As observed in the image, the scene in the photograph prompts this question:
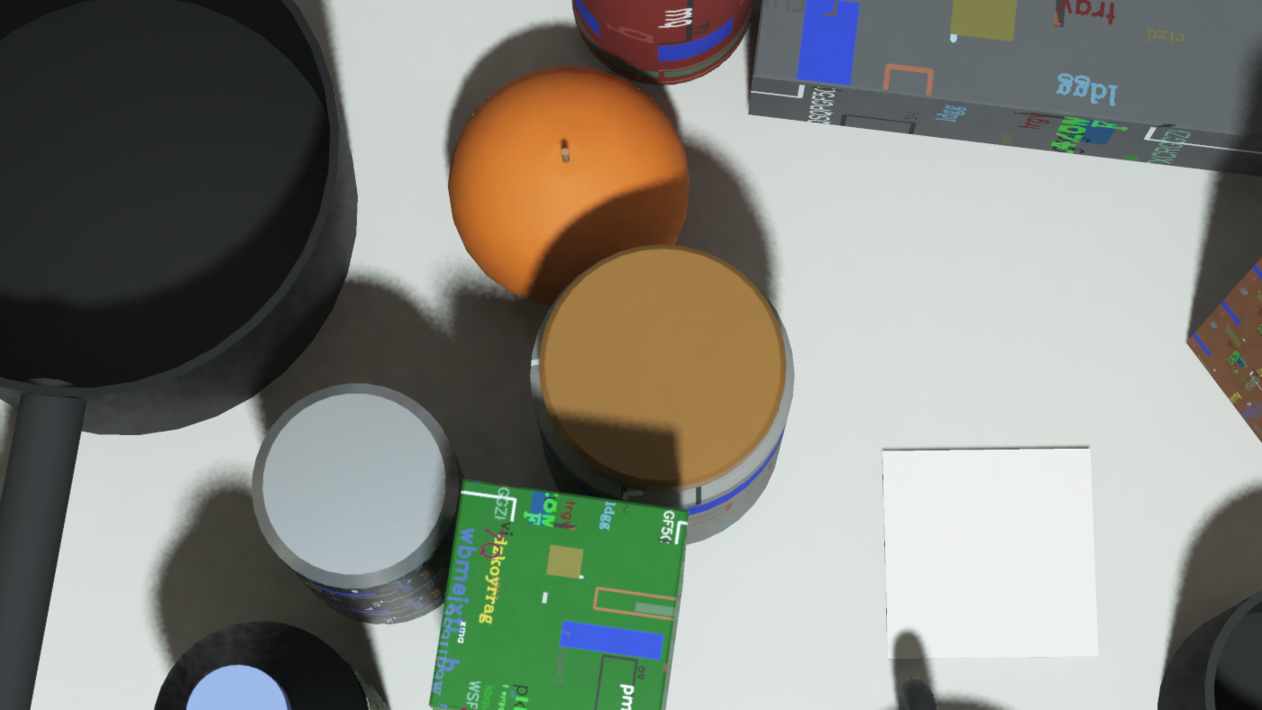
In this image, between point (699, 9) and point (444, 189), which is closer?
point (699, 9)

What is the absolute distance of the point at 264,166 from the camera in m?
1.14

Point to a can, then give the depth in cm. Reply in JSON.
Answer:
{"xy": [361, 501], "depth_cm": 99.8}

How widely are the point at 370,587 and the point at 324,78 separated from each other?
17.5 centimetres

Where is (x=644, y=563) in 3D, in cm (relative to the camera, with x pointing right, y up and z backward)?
(0.4, -6.0, -91.3)

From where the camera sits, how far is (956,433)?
1124 millimetres

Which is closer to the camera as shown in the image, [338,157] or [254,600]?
[338,157]

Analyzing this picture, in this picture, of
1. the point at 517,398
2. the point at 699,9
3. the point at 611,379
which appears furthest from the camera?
the point at 517,398

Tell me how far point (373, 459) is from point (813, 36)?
0.741ft

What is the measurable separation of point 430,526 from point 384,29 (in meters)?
0.23

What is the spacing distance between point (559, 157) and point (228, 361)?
0.13 meters

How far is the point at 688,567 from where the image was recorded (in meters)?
1.12

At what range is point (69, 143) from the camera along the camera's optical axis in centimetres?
114.1

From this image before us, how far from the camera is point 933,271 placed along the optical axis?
3.723ft

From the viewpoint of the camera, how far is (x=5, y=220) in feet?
3.73

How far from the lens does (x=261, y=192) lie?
3.732 ft

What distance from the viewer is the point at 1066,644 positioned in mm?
1107

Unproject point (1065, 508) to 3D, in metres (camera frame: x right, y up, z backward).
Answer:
(0.154, -0.054, -1.116)
